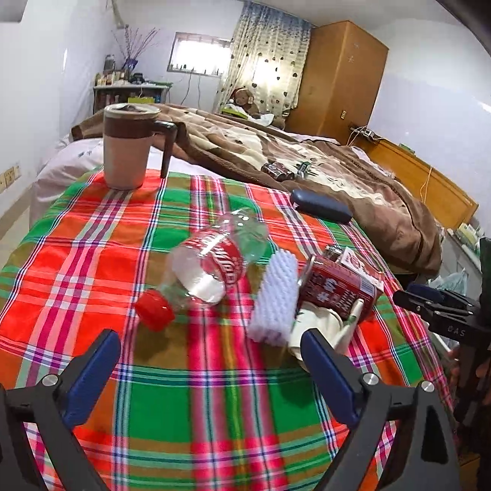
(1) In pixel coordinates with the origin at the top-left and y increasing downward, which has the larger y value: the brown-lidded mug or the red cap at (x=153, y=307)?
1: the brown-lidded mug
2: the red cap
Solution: 2: the red cap
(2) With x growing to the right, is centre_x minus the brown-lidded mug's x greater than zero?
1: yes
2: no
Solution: 1: yes
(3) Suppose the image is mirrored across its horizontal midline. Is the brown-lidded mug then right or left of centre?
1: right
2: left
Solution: 2: left
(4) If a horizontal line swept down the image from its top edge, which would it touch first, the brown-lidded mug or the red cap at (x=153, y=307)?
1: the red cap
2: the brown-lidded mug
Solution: 2: the brown-lidded mug
